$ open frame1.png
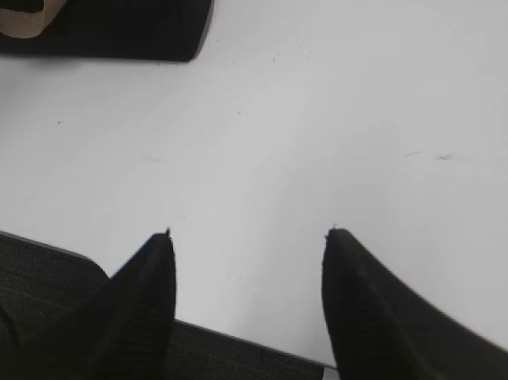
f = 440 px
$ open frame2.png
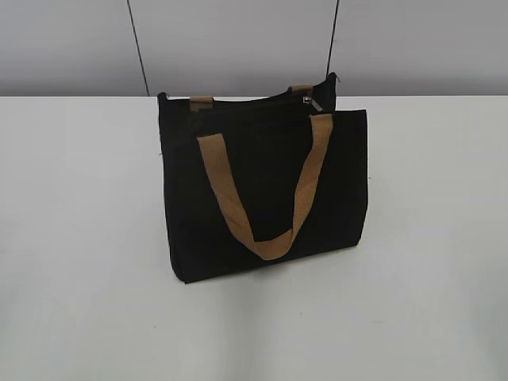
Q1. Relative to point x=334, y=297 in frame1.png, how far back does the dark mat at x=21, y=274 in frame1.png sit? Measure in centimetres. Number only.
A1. 101.4

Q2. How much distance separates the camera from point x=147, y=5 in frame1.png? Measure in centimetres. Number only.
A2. 35.1

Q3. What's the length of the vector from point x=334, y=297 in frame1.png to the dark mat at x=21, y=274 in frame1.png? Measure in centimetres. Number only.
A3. 119.5

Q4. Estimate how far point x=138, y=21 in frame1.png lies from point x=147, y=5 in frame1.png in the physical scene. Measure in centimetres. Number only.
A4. 1.9

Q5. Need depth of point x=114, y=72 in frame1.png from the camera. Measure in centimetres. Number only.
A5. 39.6

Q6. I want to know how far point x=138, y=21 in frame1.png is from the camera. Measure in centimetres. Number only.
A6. 36.4

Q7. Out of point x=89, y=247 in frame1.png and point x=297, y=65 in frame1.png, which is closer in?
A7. point x=89, y=247 in frame1.png

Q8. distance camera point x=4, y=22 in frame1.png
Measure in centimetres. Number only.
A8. 35.1

